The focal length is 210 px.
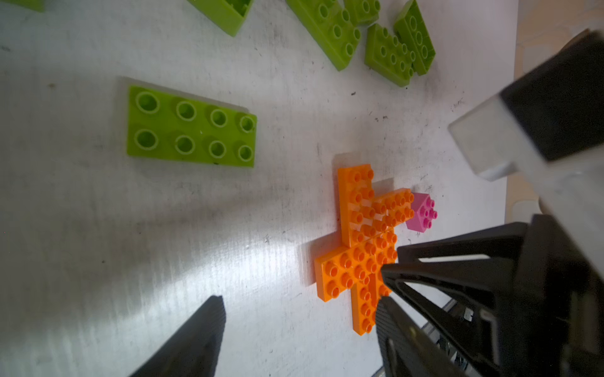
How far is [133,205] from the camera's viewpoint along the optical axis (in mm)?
108

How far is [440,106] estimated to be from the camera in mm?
284

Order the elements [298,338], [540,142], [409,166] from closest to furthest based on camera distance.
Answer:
1. [540,142]
2. [298,338]
3. [409,166]

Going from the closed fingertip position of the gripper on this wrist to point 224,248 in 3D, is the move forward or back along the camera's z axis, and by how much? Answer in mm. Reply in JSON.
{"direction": "forward", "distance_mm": 40}

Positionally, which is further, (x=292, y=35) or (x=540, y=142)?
(x=292, y=35)

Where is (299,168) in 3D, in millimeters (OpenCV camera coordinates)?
(0, -14, 163)

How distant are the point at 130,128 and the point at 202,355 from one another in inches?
3.77

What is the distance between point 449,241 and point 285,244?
124 millimetres

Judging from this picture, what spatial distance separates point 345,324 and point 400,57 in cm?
25.3

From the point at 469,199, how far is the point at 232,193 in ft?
1.340

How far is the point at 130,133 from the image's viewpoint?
97 millimetres

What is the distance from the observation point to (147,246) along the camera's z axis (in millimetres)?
112

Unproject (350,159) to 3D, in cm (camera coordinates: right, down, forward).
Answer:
(4.6, -2.4, 19.3)

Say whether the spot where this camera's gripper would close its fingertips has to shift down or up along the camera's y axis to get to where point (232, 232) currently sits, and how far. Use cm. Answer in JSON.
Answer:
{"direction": "up", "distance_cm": 2.3}

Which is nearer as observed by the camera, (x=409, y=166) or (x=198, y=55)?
(x=198, y=55)

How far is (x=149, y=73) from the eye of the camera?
107 mm

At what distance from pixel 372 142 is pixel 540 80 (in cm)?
12.8

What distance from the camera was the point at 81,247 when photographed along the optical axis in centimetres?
9.8

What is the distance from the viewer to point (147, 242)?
0.367 ft

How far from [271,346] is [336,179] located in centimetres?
13.4

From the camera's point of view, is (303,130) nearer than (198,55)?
No

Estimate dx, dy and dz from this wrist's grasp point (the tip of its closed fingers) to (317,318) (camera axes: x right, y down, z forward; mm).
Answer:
(15, 58, 90)

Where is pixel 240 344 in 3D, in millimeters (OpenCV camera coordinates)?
(-42, 102, 146)

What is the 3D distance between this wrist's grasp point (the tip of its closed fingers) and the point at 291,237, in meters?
0.070

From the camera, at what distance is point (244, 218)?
0.463 ft

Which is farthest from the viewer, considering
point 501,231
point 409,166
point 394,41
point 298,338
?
point 409,166

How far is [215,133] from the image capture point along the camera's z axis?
0.118 meters
